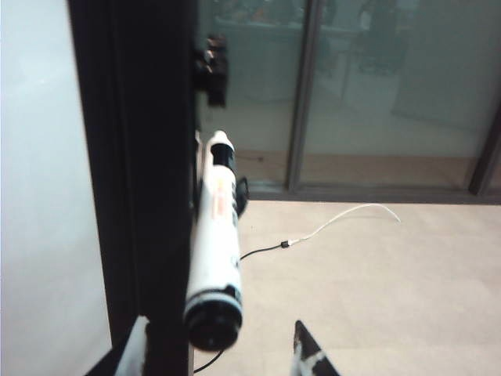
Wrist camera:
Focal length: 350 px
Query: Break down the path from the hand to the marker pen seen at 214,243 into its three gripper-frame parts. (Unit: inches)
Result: 0.2 in left, 0.4 in up and 0.8 in forward, relative to the hand.
